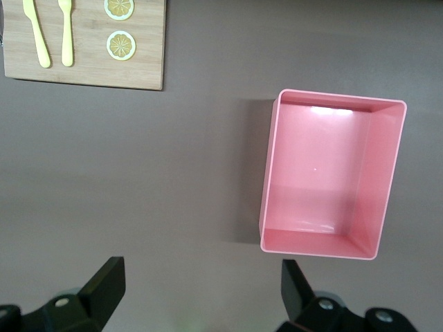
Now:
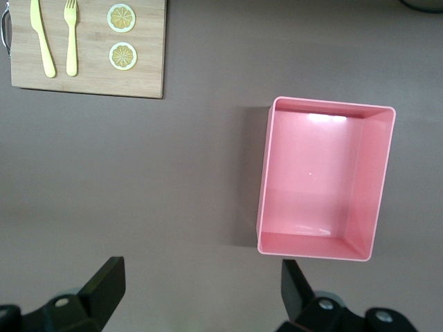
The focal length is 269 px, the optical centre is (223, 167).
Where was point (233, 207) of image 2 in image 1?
[235, 203]
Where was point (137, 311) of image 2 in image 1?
[137, 307]
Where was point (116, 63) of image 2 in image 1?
[114, 53]
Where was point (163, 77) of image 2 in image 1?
[163, 67]
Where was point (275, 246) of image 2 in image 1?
[278, 244]
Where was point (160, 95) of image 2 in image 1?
[160, 87]
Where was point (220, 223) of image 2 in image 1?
[222, 220]
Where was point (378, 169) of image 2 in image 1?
[387, 165]
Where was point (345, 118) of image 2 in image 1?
[352, 112]
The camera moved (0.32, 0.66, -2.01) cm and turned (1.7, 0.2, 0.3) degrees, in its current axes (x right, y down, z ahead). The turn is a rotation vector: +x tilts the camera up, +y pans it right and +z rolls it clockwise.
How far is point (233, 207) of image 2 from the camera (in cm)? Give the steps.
Same point in image 1: (235, 203)
Lens distortion: small
Without the rotation = (235, 203) rotated by (-1.7, -0.2, -0.3) degrees = (234, 211)
Disparity in y = 211 - 207 = 4 px, too small to triangulate
Estimated depth ≈ 63.9 cm
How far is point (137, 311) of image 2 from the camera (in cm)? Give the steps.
Same point in image 1: (137, 307)
Lens distortion: small
Without the rotation = (137, 307) rotated by (-1.7, -0.2, -0.3) degrees = (135, 318)
Disparity in y = 318 - 311 = 7 px, too small to triangulate
Estimated depth ≈ 67.6 cm
